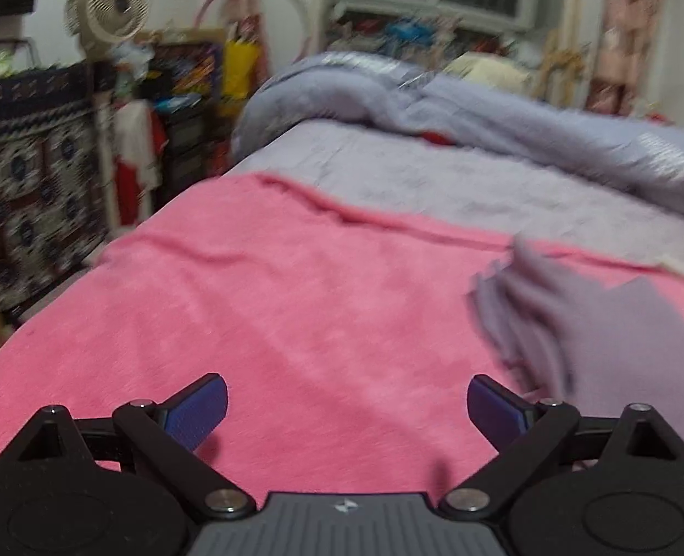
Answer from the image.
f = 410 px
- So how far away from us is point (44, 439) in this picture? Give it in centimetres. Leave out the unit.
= 7.4
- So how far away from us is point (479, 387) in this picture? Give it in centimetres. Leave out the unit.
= 12.5
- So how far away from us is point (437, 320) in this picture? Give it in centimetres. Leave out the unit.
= 27.3
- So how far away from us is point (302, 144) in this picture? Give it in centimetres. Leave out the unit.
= 68.3
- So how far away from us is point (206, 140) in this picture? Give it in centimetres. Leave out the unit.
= 184.0
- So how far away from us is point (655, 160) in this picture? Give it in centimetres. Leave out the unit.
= 83.1
